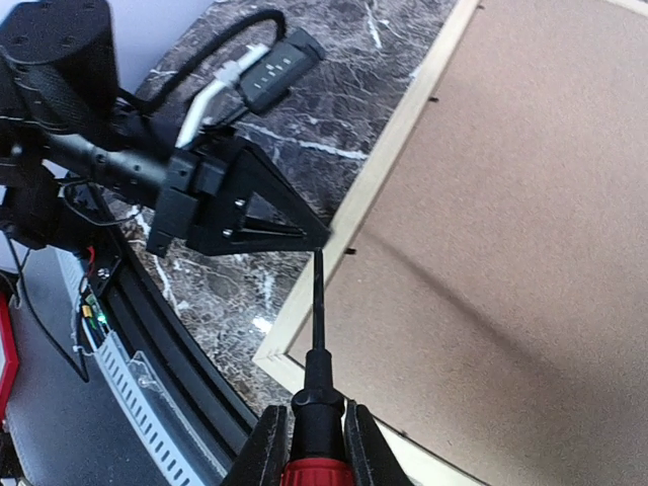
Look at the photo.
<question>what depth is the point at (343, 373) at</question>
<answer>approximately 20.6 cm</answer>
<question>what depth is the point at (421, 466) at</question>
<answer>approximately 16.9 cm</answer>
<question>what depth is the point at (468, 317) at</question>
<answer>approximately 18.6 cm</answer>
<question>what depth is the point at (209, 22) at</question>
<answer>approximately 45.1 cm</answer>
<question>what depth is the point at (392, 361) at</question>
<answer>approximately 19.6 cm</answer>
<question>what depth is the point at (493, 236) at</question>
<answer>approximately 19.2 cm</answer>
